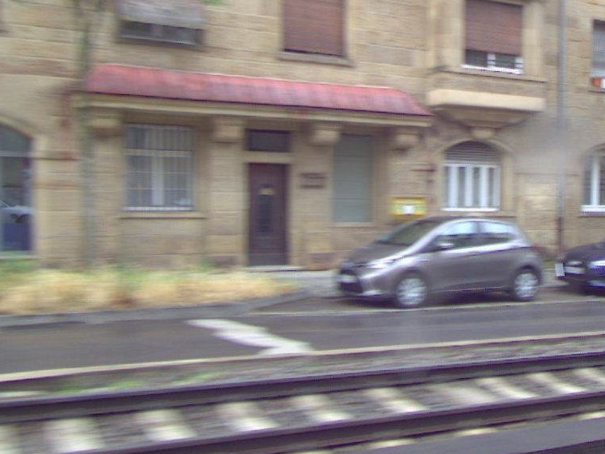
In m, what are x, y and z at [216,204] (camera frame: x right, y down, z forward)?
(-1.72, -0.45, 16.33)

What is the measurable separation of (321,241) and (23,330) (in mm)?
7990

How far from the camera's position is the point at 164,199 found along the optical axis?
16.4 meters

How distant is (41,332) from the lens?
9992 millimetres

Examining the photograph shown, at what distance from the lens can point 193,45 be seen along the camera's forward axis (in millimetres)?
16130

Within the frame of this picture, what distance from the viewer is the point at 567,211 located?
793 inches

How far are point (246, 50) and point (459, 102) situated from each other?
5.12 metres

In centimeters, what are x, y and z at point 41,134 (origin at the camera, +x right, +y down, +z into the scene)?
(-469, -161, 1504)

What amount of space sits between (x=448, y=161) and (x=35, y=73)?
9412 millimetres

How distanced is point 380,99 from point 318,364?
10335mm

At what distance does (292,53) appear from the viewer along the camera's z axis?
16.9 meters

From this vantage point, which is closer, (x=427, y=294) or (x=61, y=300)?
(x=61, y=300)

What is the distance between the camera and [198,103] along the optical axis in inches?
611

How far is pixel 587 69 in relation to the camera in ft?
67.1

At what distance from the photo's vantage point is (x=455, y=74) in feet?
58.6

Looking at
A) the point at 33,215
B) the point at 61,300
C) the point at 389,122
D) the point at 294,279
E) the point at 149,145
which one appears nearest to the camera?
the point at 61,300

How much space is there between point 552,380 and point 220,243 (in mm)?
9722

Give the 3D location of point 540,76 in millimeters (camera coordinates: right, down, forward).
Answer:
(5971, -3625, 19175)

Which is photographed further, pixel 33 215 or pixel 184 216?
pixel 184 216

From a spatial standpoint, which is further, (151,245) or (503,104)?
(503,104)

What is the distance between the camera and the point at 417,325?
34.3 feet

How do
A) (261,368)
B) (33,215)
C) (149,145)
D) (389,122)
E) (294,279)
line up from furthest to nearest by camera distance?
(389,122) → (149,145) → (33,215) → (294,279) → (261,368)

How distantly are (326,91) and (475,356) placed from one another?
989cm
